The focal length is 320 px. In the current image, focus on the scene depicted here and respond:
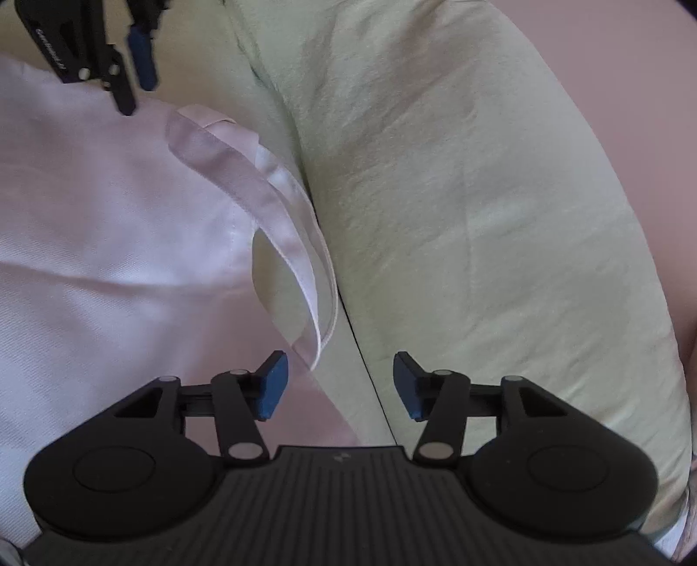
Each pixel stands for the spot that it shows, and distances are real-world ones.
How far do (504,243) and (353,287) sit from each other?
0.211 metres

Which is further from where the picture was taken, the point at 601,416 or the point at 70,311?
the point at 601,416

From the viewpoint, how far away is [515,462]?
1.90 inches

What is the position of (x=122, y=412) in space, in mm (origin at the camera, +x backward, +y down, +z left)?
(-65, 34, 56)

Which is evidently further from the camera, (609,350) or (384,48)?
(384,48)

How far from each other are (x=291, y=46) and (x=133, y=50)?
0.402 meters

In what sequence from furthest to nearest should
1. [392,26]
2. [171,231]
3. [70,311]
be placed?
[392,26], [171,231], [70,311]

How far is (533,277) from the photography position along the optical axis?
0.350m

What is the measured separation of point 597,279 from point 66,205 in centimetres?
52.9

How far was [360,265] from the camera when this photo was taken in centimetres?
44.4

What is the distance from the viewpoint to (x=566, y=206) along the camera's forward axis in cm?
33.0

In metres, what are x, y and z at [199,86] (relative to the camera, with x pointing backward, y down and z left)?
(-0.344, -0.252, 0.183)

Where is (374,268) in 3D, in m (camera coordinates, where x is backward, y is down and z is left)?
(-0.435, -0.015, -0.047)

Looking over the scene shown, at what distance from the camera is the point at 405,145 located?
0.408m

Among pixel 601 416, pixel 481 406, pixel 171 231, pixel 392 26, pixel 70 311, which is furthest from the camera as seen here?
pixel 392 26

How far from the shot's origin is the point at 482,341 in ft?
1.232

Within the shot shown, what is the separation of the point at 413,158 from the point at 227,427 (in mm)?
411

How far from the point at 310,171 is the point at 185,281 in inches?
12.30

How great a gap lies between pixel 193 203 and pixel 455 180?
309 millimetres

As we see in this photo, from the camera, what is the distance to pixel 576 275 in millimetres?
326

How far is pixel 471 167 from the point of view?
375mm

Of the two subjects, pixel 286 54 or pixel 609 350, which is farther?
pixel 286 54

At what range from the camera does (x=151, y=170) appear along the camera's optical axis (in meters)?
0.227
